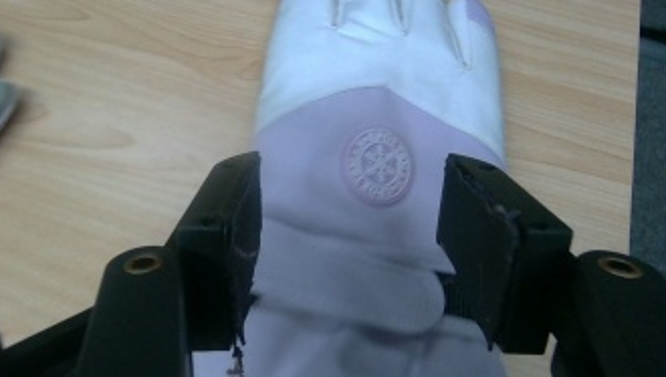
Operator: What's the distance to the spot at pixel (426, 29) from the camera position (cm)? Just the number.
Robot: 19.4
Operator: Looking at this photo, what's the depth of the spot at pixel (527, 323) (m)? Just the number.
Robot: 0.078
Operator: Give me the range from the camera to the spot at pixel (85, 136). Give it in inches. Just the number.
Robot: 8.1
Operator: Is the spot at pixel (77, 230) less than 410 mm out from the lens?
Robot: Yes
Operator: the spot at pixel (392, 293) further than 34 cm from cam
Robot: No
